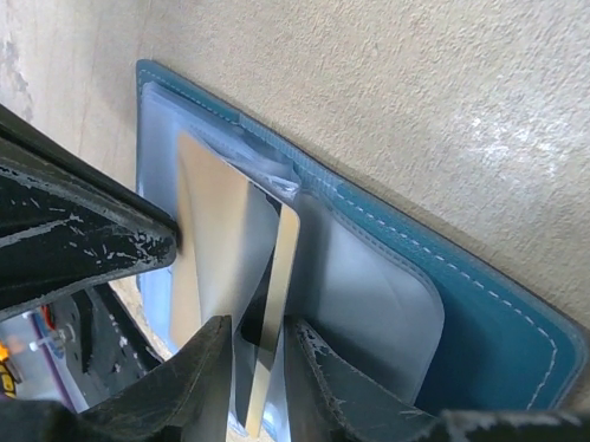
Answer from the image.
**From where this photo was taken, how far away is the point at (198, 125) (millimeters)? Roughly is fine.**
151 mm

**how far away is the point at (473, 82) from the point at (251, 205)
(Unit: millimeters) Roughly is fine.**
64 mm

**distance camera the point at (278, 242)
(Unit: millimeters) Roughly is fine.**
131 mm

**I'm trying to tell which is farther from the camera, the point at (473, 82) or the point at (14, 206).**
the point at (14, 206)

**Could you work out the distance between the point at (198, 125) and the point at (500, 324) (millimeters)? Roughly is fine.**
98 mm

